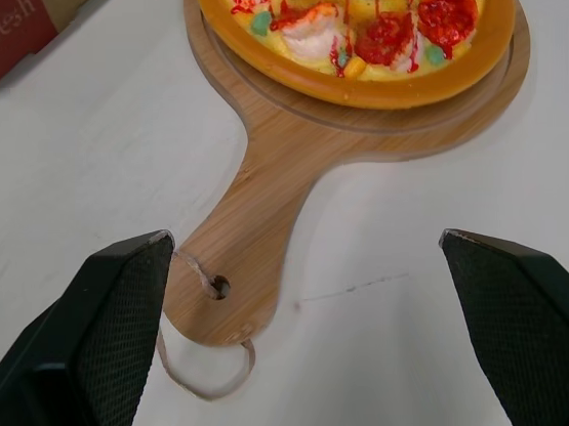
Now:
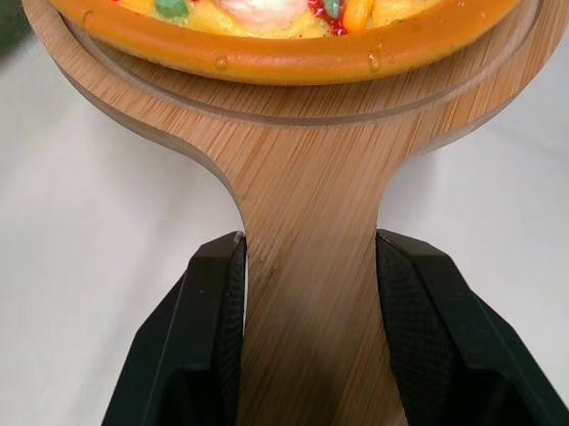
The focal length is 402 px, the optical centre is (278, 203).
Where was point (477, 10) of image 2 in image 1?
moved
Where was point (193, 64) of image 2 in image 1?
moved
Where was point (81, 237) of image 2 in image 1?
hidden
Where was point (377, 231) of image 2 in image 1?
on the gripper
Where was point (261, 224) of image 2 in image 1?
moved
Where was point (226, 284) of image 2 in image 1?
on the gripper
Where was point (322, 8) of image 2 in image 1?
moved
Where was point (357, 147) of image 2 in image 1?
moved
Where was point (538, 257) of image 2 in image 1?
out of view
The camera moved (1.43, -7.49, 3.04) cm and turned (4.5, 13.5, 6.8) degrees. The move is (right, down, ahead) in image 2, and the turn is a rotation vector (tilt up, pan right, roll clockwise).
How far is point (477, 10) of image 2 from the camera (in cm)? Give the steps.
In image 1: it moved, so can't triangulate
Depth: about 10.1 cm
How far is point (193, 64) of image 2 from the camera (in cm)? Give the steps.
In image 1: it moved, so can't triangulate
Depth: about 9.5 cm
